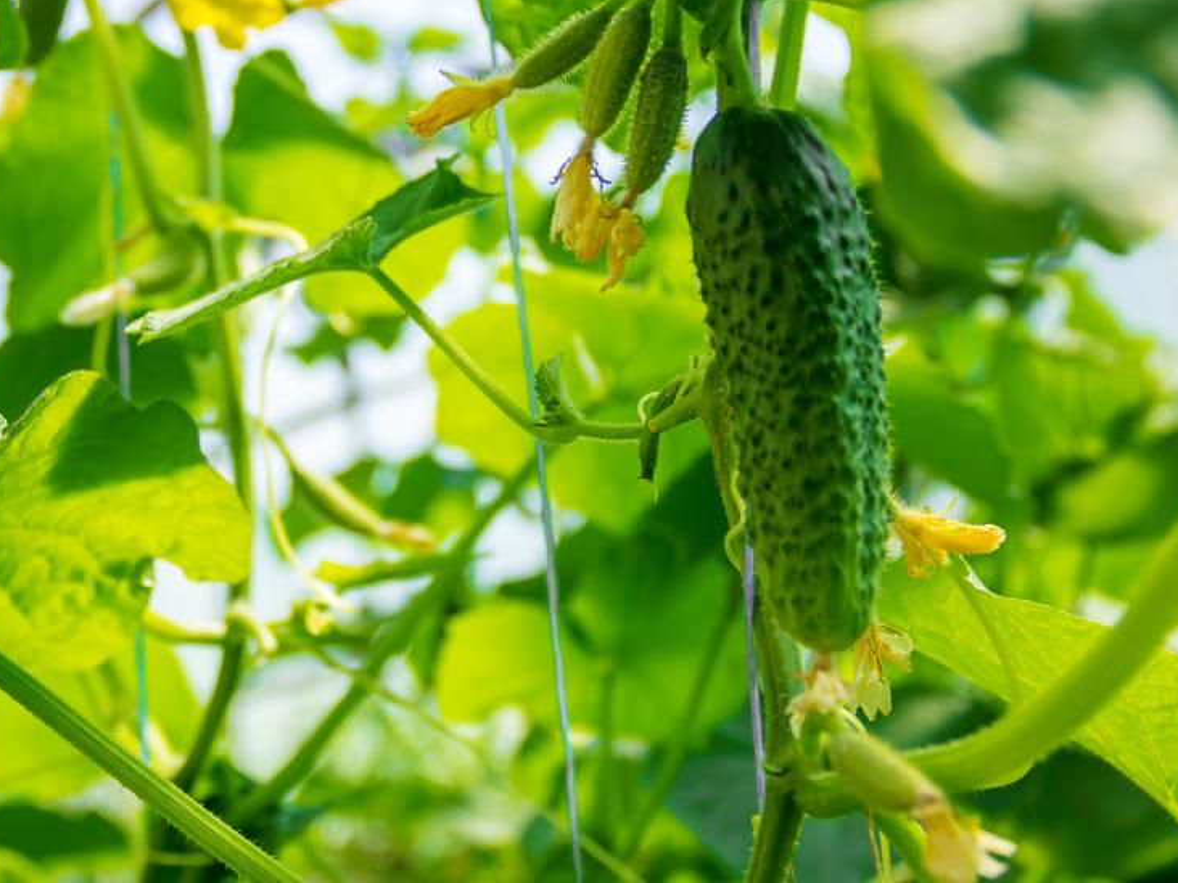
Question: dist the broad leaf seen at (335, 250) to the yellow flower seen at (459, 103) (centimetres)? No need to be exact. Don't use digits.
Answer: Six centimetres.

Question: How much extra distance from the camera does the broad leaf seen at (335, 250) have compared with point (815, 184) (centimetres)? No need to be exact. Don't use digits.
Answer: Nine centimetres.

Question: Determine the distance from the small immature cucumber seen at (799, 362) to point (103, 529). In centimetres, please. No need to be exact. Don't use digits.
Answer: Twenty-one centimetres.

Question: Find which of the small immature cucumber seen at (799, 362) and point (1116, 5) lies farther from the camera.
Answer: The small immature cucumber seen at (799, 362).

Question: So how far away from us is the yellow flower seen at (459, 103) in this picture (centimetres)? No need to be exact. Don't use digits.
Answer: Fifty centimetres.

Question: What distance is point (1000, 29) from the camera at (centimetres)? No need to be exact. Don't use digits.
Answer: Thirty-five centimetres.

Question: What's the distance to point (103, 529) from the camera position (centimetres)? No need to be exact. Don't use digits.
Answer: Sixty centimetres.

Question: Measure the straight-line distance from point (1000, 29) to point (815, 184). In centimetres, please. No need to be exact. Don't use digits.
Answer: Eleven centimetres.

